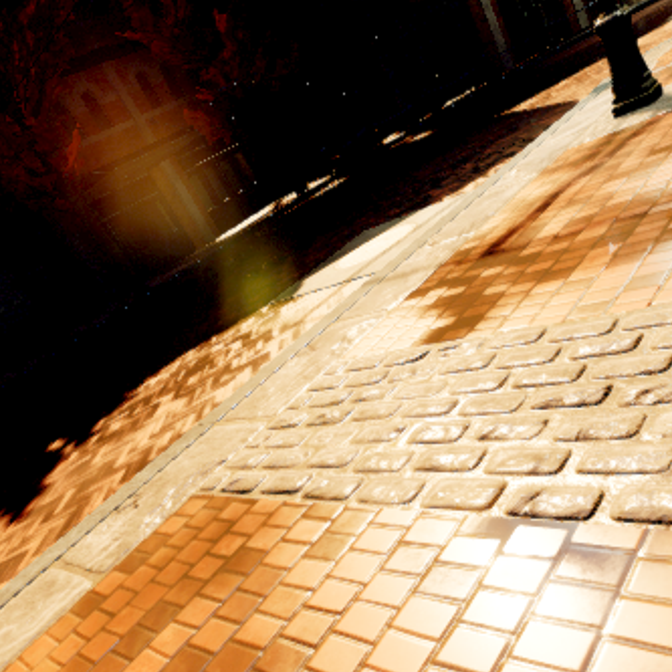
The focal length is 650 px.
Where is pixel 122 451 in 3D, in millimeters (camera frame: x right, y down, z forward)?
(-1755, 976, 5335)

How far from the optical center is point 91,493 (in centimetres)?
472

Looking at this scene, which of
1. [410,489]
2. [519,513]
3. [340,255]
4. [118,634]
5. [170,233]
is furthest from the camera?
[170,233]

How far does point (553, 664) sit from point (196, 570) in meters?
1.66

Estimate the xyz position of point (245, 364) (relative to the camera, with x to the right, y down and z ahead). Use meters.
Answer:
(-0.81, 0.29, 5.86)

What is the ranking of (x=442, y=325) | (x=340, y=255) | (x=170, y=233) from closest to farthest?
(x=442, y=325) → (x=340, y=255) → (x=170, y=233)

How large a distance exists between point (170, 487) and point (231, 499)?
0.65 meters

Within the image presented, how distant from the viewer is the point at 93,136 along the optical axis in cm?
2019

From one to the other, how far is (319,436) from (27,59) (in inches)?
602

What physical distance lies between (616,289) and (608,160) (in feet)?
9.02

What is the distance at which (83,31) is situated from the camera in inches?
805

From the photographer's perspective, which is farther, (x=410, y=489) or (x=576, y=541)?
(x=410, y=489)

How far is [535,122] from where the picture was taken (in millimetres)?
10248

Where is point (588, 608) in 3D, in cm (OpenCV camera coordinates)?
(61, 67, 147)

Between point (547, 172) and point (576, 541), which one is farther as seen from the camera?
point (547, 172)

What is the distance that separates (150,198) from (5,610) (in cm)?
1939

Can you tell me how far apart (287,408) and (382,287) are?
177 centimetres

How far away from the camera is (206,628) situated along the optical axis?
7.21 ft

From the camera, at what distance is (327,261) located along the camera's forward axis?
8.36 metres

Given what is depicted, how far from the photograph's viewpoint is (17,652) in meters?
2.72

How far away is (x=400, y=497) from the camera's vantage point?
2297mm

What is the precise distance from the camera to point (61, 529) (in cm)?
434

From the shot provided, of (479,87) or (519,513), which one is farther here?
(479,87)
